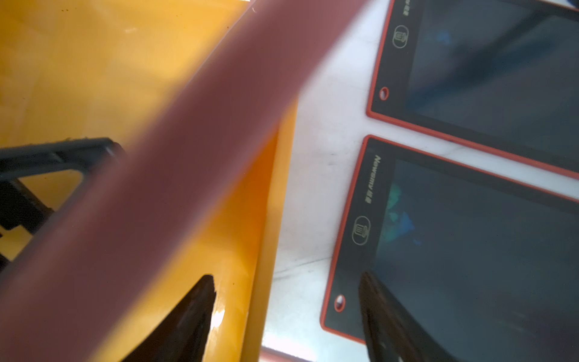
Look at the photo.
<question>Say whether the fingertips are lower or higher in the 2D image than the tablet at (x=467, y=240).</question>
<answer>lower</answer>
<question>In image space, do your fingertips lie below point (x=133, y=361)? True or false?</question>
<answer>false</answer>
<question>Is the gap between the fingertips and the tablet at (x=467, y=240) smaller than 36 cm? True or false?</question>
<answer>true</answer>
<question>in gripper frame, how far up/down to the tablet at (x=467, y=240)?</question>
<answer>down by 2.5 cm</answer>
